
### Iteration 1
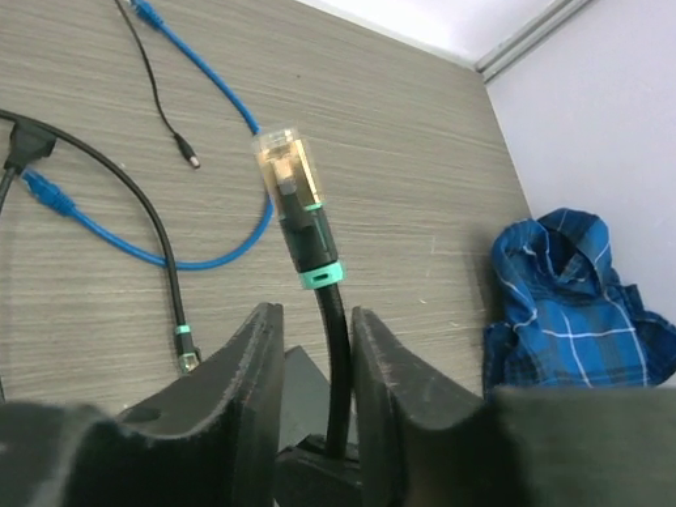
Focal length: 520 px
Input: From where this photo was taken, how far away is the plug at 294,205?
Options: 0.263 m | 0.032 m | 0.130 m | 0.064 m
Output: 0.130 m
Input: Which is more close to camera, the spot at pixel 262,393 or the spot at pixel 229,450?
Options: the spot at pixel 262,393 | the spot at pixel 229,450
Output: the spot at pixel 229,450
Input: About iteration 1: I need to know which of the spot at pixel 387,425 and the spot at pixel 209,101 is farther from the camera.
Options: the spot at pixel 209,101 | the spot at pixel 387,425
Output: the spot at pixel 209,101
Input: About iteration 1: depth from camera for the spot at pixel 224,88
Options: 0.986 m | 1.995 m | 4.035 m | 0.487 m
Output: 0.487 m

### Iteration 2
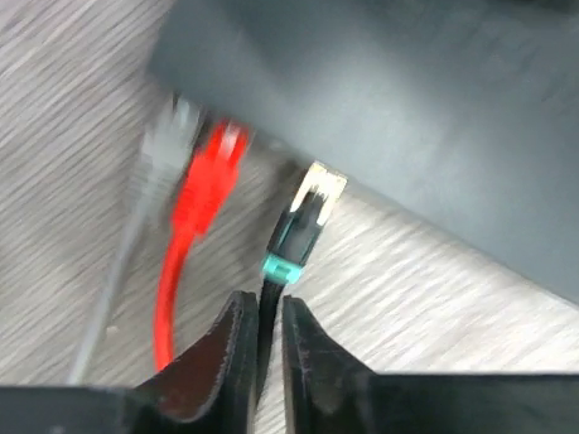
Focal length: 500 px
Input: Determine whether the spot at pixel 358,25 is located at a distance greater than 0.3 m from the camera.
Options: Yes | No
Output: No
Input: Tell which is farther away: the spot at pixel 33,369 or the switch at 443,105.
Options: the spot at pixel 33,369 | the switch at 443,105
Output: the spot at pixel 33,369
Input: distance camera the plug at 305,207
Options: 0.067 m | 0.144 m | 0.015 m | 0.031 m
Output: 0.144 m
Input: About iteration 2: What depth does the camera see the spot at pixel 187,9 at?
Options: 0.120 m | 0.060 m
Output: 0.120 m
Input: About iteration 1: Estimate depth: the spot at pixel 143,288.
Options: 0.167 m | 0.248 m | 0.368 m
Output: 0.368 m
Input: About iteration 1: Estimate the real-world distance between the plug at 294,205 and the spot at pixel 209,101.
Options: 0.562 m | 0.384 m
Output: 0.384 m
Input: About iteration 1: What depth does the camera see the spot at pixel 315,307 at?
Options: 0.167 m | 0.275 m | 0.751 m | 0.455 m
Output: 0.455 m
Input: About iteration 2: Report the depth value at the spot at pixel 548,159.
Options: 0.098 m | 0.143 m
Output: 0.143 m
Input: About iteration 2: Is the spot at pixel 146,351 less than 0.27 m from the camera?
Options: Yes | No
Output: Yes
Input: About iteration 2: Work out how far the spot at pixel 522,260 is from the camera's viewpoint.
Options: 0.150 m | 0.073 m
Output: 0.150 m
